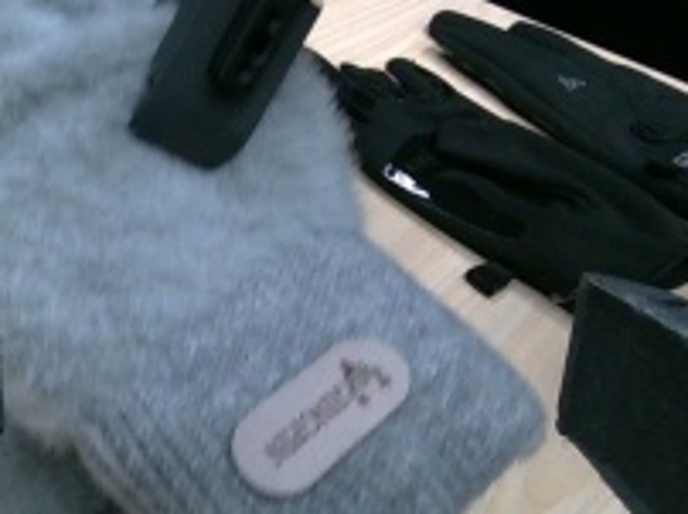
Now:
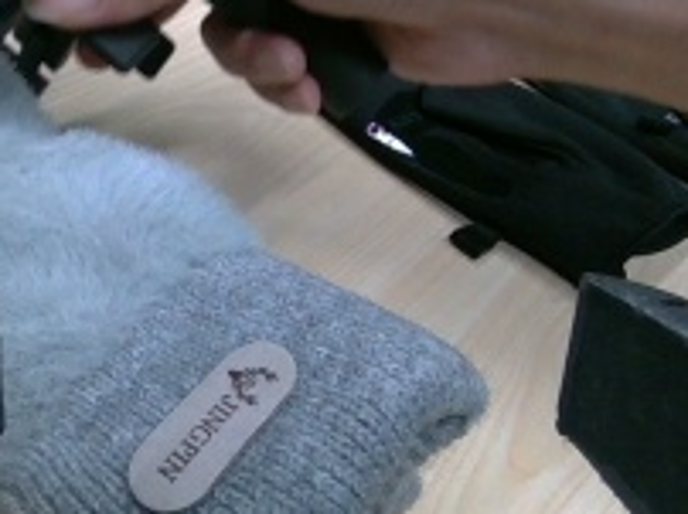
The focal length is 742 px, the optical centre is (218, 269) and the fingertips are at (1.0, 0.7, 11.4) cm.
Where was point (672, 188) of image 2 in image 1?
[680, 230]
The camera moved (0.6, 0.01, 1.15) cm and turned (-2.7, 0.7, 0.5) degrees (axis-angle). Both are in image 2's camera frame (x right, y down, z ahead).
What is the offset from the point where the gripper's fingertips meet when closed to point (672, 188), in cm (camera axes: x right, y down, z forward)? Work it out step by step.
Same point in image 1: (680, 230)
Lens distortion: small
Corrected for the turn = (680, 230) rotated by (2.7, -0.7, -0.5) degrees = (669, 191)
Parallax in x = 669 − 672 = -3 px, too small to triangulate
Estimated depth ≈ 28.9 cm
Right of the camera ≈ 17.9 cm
Down from the camera ≈ -3.2 cm
From the fingertips = (right, down, depth) − fingertips = (17.9, -3.2, 28.9) − (1.0, 0.7, 11.4) = (16.9, -3.9, 17.5) cm
Between the fingers? no
